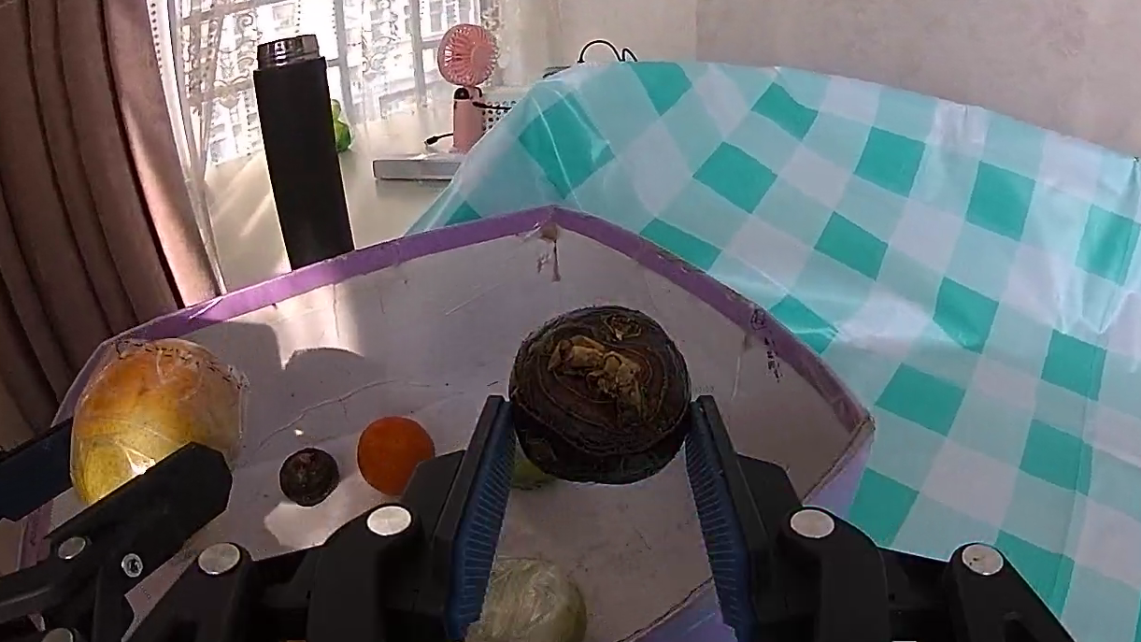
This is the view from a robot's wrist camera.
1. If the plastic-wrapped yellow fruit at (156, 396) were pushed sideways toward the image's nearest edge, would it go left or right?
Left.
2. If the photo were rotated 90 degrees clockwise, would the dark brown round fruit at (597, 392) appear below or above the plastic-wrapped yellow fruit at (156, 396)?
Below.
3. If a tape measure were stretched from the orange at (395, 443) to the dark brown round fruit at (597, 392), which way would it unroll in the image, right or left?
Right.
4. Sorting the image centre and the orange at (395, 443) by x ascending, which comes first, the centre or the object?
The object.
